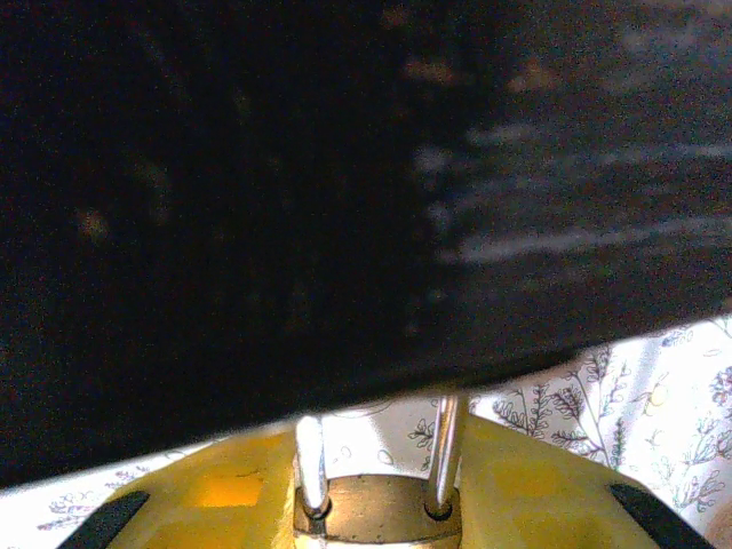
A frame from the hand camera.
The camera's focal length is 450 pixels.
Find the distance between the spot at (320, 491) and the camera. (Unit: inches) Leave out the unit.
3.1
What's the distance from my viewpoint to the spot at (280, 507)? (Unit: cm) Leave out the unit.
6.3
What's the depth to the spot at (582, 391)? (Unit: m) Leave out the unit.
0.156
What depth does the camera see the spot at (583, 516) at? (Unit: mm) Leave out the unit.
58
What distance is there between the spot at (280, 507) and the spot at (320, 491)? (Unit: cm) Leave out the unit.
1.7
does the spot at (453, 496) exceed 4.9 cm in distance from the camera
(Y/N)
Y
